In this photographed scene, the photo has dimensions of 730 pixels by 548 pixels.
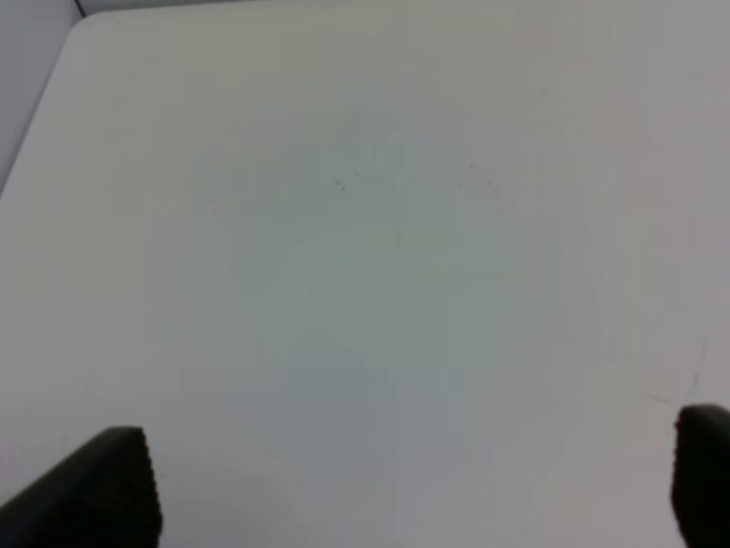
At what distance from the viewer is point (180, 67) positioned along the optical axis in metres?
0.45

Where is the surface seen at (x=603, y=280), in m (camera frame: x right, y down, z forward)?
(0.108, 0.003, 0.323)

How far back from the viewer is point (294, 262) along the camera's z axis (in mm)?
348

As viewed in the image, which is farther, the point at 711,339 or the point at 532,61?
the point at 532,61

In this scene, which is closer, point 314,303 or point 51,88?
point 314,303

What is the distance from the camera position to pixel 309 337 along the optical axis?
321 millimetres

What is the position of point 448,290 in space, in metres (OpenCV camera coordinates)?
(0.039, 0.008, 0.328)

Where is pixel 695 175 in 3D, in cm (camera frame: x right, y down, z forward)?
(16.4, -4.9, 35.6)

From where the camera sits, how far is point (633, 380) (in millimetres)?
292

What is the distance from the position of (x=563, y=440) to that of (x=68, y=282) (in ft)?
0.80

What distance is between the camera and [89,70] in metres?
0.46

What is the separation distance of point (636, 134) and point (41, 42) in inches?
14.45

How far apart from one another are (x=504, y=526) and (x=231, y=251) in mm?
183

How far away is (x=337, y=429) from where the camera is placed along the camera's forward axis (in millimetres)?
294

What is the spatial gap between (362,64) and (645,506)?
295 millimetres

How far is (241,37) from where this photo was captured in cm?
46.5

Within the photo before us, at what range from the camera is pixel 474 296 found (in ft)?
1.07

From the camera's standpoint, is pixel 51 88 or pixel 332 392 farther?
pixel 51 88

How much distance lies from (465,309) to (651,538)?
0.382 feet

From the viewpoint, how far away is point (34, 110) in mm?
446

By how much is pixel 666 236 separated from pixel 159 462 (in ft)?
0.81
